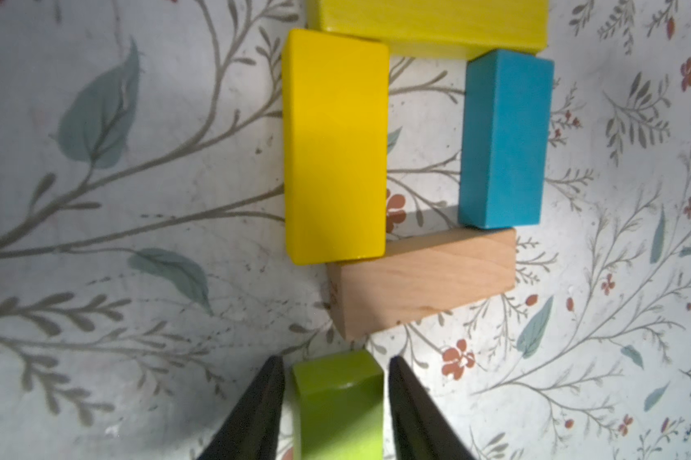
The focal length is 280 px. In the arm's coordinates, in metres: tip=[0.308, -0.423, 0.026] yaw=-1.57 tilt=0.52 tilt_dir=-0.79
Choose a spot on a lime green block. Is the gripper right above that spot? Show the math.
Lime green block: pixel (338, 407)
Spot straight below the gripper: (334, 369)
Offset right in the image ~ -0.002 m
Offset up in the image ~ -0.007 m
Image right, in the arm's axes = (cos(yaw), sin(yaw)) = (cos(-1.57), sin(-1.57)) = (0.001, -1.000)
Image up, in the arm's axes = (-sin(yaw), cos(yaw)) = (1.000, 0.001)
Move = offset right * image right + offset up * image up = -0.002 * (0.001, -1.000) + (-0.007) * (1.000, 0.001) = (-0.007, 0.002) m
Target = tip + move = (0.308, -0.423) + (-0.007, 0.002) = (0.301, -0.421) m
Length of the move = sqrt((-0.007)**2 + 0.002**2) = 0.007 m
Lined up (within 0.02 m)? 0.007 < 0.02, so yes
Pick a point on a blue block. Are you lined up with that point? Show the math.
Blue block: pixel (507, 77)
Spot straight below the gripper: (334, 369)
Offset right in the image ~ 0.063 m
Offset up in the image ~ 0.094 m
Image right, in the arm's axes = (cos(yaw), sin(yaw)) = (cos(-1.57), sin(-1.57)) = (0.001, -1.000)
Image up, in the arm's axes = (-sin(yaw), cos(yaw)) = (1.000, 0.001)
Move = offset right * image right + offset up * image up = 0.063 * (0.001, -1.000) + 0.094 * (1.000, 0.001) = (0.094, -0.063) m
Target = tip + move = (0.308, -0.423) + (0.094, -0.063) = (0.402, -0.486) m
Length of the move = sqrt(0.094**2 + (-0.063)**2) = 0.113 m
Lined up (within 0.02 m)? 0.113 >= 0.02, so no
